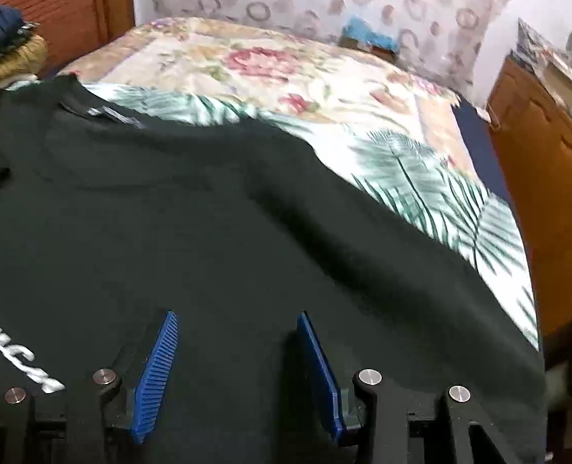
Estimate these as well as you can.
Camera-wise, pixel (183, 361) or the floral bedspread at pixel (264, 64), which is closer?
Pixel (183, 361)
Camera-wise, pixel (136, 147) or pixel (406, 347), which is closer?
Pixel (406, 347)
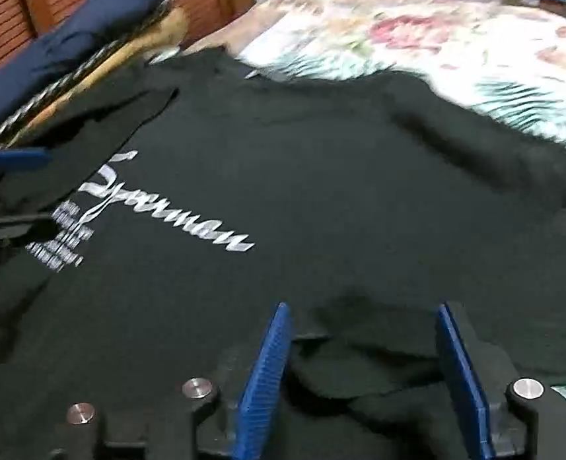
Camera-wise, pixel (319, 127) or the shirt at pixel (339, 187), which is closer?
The shirt at pixel (339, 187)
Camera-wise, pixel (511, 319) or pixel (520, 418), which is closer?
Pixel (520, 418)
